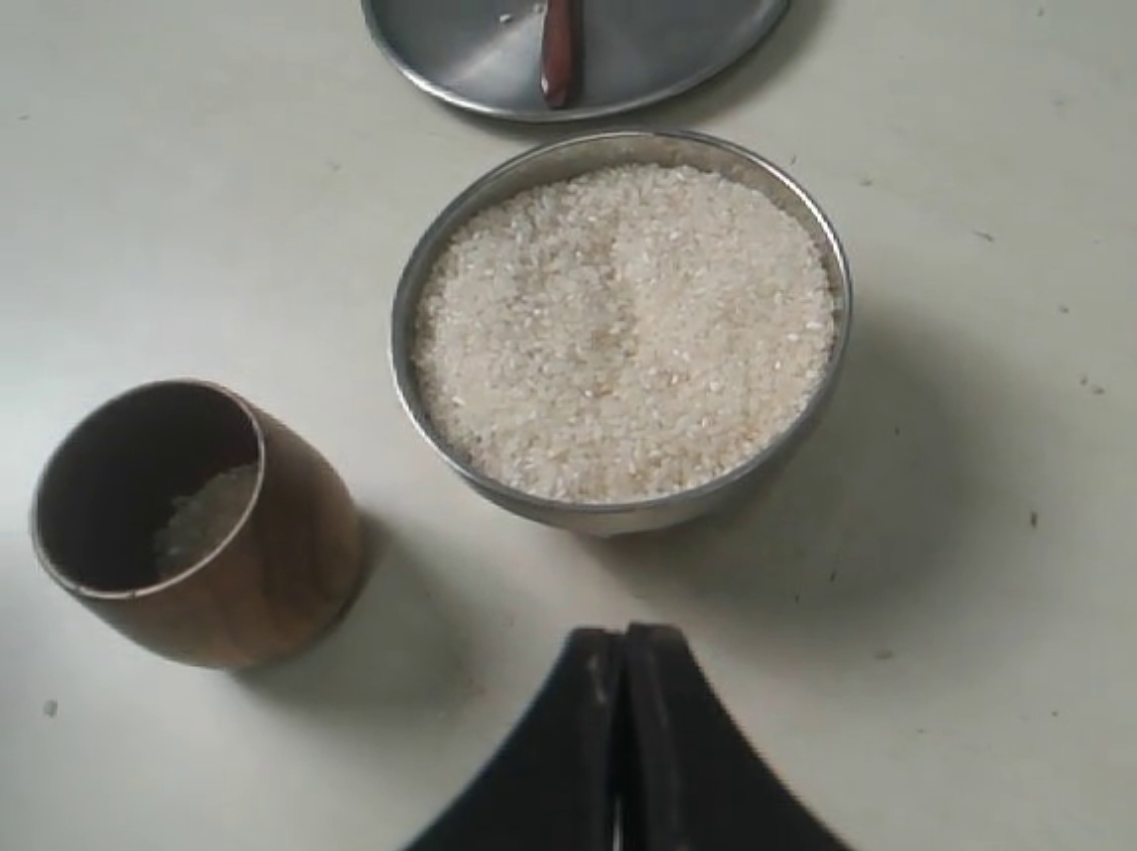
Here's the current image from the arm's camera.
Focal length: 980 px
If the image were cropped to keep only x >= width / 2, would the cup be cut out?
Yes
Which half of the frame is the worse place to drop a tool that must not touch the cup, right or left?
Left
